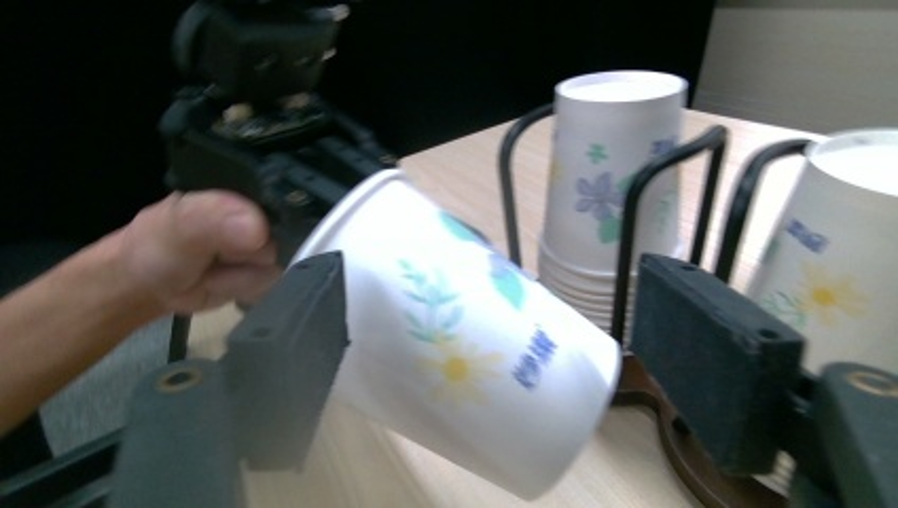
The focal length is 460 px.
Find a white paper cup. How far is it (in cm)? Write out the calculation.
Pixel: (481, 369)
Opposite edges: (310, 239), (579, 451)
Span in the image = √((579 − 310)² + (451 − 239)²) = 342 px
Actual span ≈ 8.6 cm
Depth = focal length × actual span / span in the image = 460 × 8.6 / 342 = 11.6 cm
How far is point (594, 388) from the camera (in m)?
0.12
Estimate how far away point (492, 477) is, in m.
0.12
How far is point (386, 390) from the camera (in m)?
0.12
